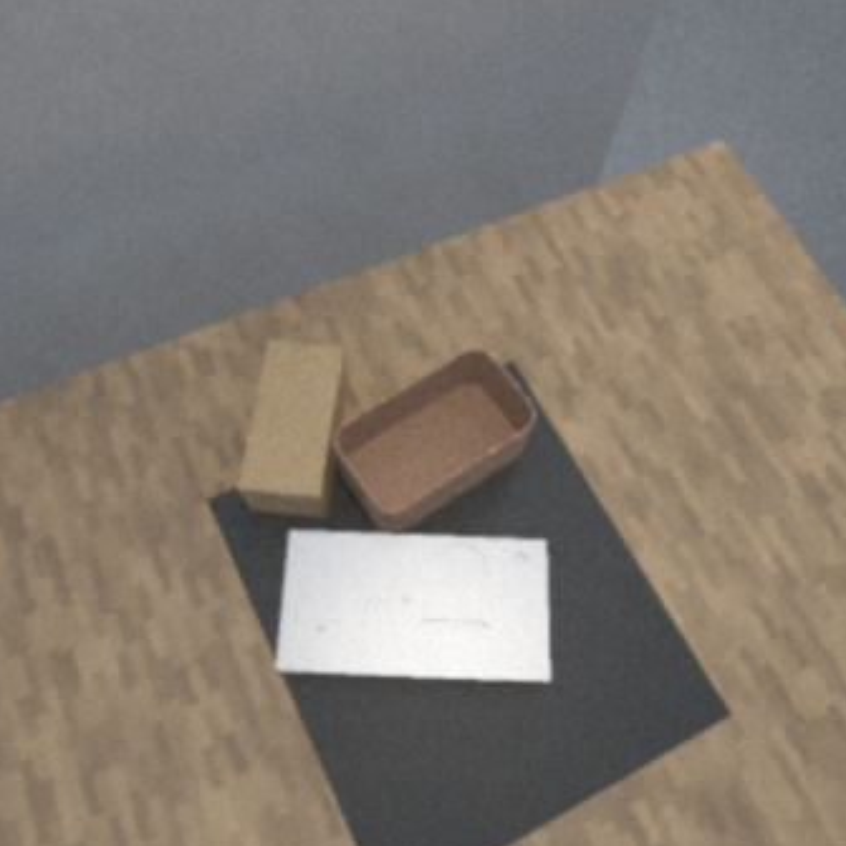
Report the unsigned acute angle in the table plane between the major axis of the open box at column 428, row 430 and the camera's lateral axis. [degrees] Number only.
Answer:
34
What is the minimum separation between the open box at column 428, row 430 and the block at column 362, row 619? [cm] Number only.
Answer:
0.7
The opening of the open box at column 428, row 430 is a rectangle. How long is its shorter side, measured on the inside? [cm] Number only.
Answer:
8.7
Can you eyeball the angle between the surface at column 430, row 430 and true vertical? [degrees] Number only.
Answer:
90
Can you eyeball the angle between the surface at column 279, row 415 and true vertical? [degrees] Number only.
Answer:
90
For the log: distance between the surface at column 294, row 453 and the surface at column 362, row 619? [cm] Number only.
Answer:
14.8
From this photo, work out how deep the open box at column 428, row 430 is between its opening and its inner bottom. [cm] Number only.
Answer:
6.7
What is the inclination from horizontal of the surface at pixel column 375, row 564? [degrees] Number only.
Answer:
0
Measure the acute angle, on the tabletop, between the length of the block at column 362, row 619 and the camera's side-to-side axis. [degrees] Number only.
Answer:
2
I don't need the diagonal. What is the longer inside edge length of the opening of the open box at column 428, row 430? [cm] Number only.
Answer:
15.6
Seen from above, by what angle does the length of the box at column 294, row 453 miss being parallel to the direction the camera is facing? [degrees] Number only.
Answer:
3
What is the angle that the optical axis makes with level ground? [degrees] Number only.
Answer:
67
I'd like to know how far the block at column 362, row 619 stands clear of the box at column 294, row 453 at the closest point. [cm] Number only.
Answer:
1.9
